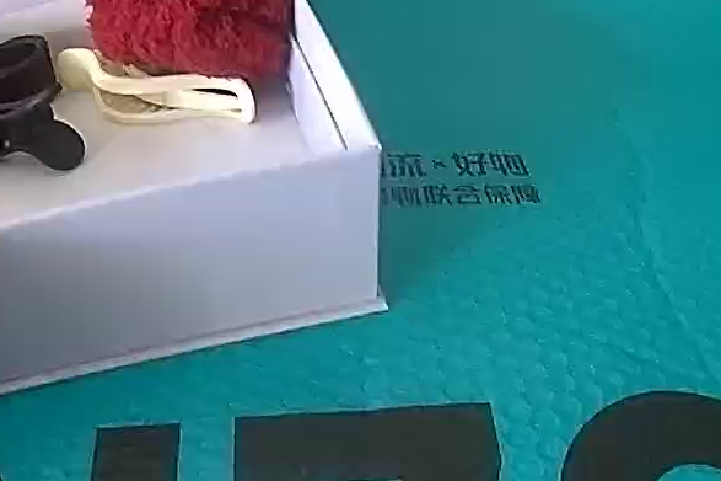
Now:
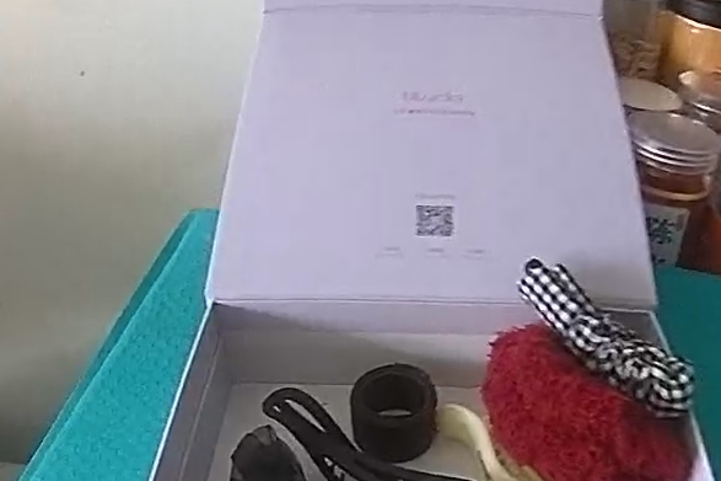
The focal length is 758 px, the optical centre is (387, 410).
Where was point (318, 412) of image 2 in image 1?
out of view
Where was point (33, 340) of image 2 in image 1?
out of view
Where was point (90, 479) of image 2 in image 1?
out of view
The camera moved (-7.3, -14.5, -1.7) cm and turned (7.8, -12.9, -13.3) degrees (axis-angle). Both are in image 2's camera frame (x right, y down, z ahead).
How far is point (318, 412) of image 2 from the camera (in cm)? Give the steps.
Match in image 1: out of view, so can't triangulate
Depth ~ 34.9 cm
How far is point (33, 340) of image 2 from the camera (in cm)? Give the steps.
Match in image 1: out of view, so can't triangulate
Depth ~ 74.0 cm
